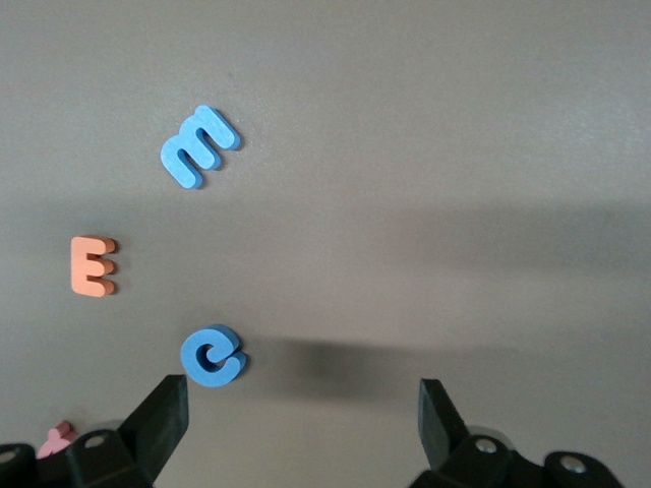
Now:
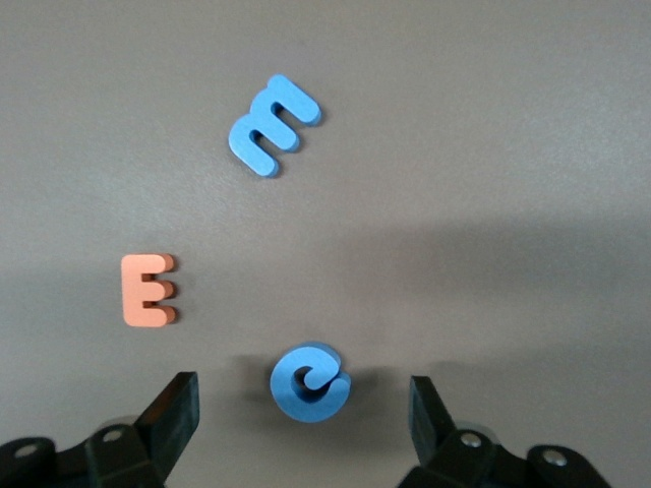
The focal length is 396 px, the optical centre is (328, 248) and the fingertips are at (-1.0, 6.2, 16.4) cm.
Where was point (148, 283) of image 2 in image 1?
[91, 261]
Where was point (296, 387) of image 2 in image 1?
[200, 359]
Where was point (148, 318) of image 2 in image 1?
[90, 289]
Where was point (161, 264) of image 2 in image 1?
[102, 247]
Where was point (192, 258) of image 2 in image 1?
[130, 244]
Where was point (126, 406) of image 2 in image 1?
[73, 355]
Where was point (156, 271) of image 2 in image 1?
[98, 253]
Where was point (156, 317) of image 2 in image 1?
[97, 289]
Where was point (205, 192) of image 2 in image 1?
[140, 195]
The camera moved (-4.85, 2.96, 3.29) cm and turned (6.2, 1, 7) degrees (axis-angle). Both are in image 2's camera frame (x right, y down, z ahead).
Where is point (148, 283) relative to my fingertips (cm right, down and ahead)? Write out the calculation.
Match in image 1: (91, 261)
Lens distortion: small
Without the rotation = (91, 261) rotated by (-6.2, -1, -7) degrees = (84, 335)
Disparity in x = 84 − 148 = -64 px
Pixels from centre = 84 − 328 = -244 px
Depth = (focal length × move right − pixels from centre × move ahead) ÷ disparity = (396 × (-4.85) − (-244) × 3.29) ÷ (-64) = (-1920.6 − (-802.76)) ÷ (-64) = -1117.84 ÷ (-64) = 17.5 cm
Right of the camera ≈ -8.1 cm
Down from the camera ≈ 1.5 cm
Offset = (right, down, depth) − fingertips = (-8.1, 1.5, 17.5) − (-1.0, 6.2, 16.4) = (-7.1, -4.7, 1.1) cm
Would closing now pinch that exact spot? no
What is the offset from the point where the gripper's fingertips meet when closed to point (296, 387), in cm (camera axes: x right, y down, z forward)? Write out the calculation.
Match in image 1: (200, 359)
Lens distortion: small
Without the rotation = (200, 359) rotated by (-6.2, -1, -7) degrees = (205, 424)
Disparity in x = 205 − 296 = -91 px
Pixels from centre = 205 − 328 = -123 px
Depth = (focal length × move right − pixels from centre × move ahead) ÷ disparity = (396 × (-4.85) − (-123) × 3.29) ÷ (-91) = (-1920.6 − (-404.67)) ÷ (-91) = -1515.93 ÷ (-91) = 16.7 cm
Right of the camera = (x − centre x) × depth ÷ focal length = (296 − 328) × 16.7 ÷ 396 = -1.3 cm
Down from the camera = (y − centre y) × depth ÷ focal length = (387 − 248) × 16.7 ÷ 396 = 5.9 cm
Offset = (right, down, depth) − fingertips = (-1.3, 5.9, 16.7) − (-1.0, 6.2, 16.4) = (-0.3, -0.3, 0.3) cm
Would closing now pinch that exact spot? yes
